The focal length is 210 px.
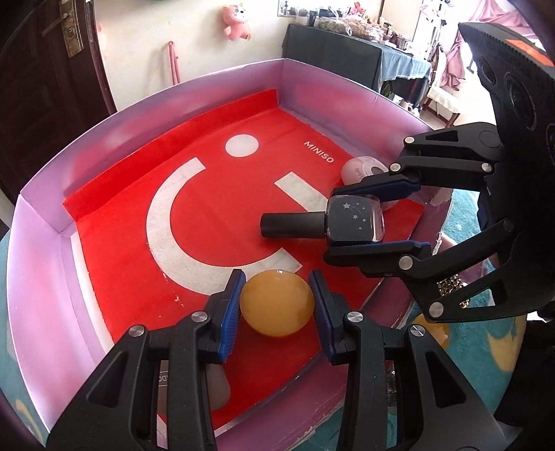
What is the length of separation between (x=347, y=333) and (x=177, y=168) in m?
0.18

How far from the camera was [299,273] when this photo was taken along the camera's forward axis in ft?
0.43

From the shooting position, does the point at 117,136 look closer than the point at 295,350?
No

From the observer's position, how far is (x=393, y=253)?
3.64 inches

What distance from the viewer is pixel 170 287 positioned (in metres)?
0.12

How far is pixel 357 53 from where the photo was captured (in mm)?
778

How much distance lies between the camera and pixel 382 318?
0.10m

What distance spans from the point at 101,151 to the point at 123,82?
97.5 centimetres

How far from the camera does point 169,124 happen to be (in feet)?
0.53

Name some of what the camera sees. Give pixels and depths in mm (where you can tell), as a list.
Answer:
- orange ball (276, 304): 96 mm
- red-lined MINISO box (45, 243)

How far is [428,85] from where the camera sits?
142.0cm

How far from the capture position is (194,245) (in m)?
0.14

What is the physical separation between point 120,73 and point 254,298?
1.12 meters

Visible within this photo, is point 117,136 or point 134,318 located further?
point 117,136

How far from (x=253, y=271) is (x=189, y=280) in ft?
0.14

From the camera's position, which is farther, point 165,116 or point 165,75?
point 165,75

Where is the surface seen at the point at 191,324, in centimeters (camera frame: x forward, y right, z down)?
(6.8, -3.1, 3.8)

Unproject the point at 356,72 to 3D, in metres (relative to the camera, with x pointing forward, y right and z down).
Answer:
(0.858, 0.420, -0.775)
